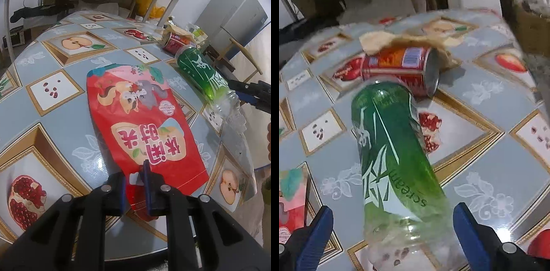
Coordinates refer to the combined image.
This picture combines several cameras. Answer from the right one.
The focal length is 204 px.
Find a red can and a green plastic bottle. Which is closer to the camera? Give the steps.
Red can: pixel (400, 65), depth ≈ 22.2 cm
Green plastic bottle: pixel (397, 170), depth ≈ 14.4 cm
Compare the depths: 14.4 < 22.2
Closer to the camera: green plastic bottle
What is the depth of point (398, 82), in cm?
20.1
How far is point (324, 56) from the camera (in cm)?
43.3
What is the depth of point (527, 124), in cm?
19.3
